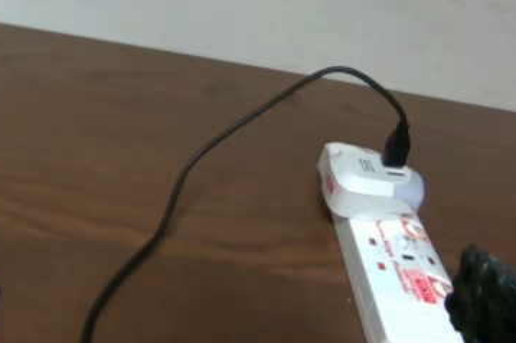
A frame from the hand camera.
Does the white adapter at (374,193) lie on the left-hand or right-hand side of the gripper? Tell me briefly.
Right for the white adapter at (374,193).
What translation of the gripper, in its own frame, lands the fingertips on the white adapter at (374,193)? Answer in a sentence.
Go 11.8 cm to the right, 11.1 cm down and 21.5 cm forward.
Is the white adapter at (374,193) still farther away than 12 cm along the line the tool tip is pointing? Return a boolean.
true
